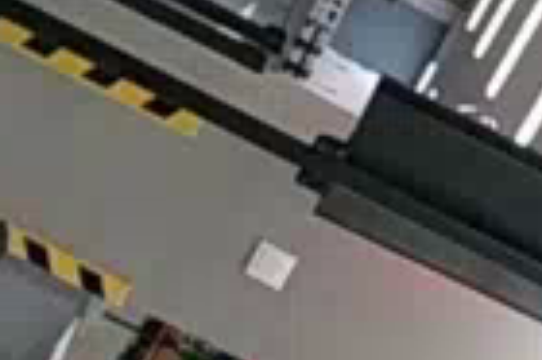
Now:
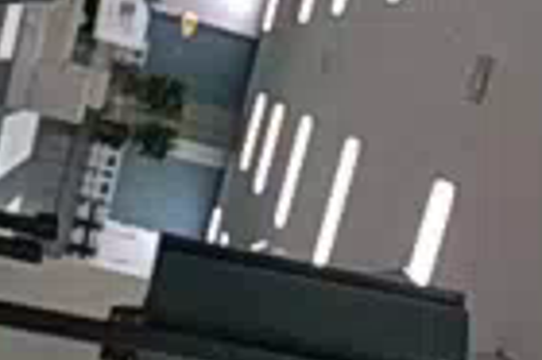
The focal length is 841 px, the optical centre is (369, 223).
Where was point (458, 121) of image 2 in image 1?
out of view
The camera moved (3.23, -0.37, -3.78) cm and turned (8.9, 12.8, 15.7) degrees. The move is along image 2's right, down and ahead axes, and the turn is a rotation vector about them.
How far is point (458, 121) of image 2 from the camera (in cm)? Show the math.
In image 1: out of view, so can't triangulate
Estimated depth ≈ 453.1 cm
